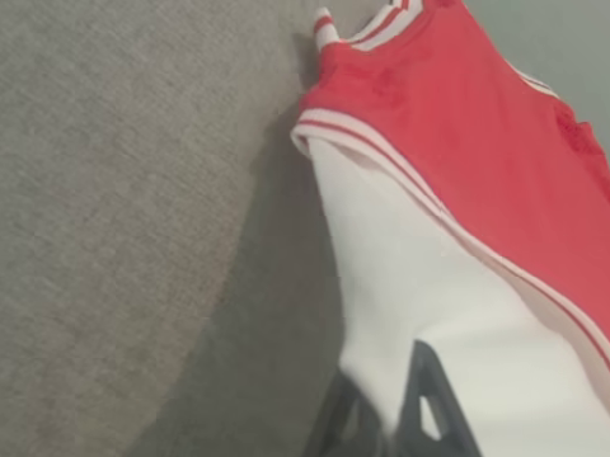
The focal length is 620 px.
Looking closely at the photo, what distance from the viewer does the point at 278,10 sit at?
21.6 cm

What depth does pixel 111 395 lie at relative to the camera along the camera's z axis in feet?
0.40

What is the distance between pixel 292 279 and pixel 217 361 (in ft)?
0.11

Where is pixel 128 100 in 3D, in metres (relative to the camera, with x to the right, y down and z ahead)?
(-0.040, -0.028, 0.155)

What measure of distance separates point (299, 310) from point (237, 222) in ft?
0.09

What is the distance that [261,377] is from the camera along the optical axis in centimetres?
14.2

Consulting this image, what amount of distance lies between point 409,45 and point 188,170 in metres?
0.12

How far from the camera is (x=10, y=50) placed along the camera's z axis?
5.55 inches

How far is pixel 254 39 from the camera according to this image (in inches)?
7.78

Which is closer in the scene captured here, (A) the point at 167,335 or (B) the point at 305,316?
(A) the point at 167,335

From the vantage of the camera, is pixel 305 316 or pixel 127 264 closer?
pixel 127 264

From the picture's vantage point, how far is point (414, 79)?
0.751 ft

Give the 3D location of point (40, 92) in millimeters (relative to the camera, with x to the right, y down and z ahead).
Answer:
(-54, -27, 141)

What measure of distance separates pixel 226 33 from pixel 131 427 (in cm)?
11.6

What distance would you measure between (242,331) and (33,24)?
7.9cm

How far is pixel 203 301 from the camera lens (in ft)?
0.47

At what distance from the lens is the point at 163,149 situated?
0.15 meters

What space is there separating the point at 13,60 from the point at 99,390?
0.229ft

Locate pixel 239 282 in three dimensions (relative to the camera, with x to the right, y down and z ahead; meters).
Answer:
(-0.015, 0.013, 0.150)

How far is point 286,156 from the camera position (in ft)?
0.60
